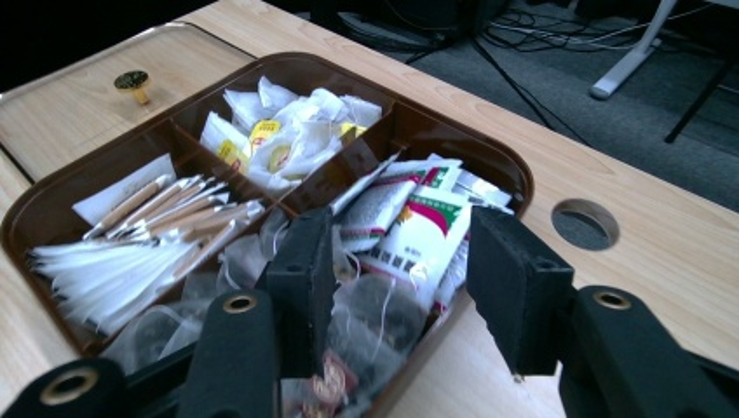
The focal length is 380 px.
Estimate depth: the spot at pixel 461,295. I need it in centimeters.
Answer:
About 19.5 cm.
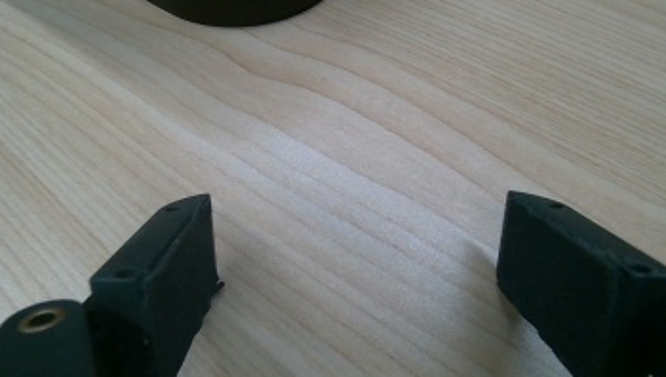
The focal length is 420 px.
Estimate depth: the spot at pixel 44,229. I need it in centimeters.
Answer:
About 11.0 cm.
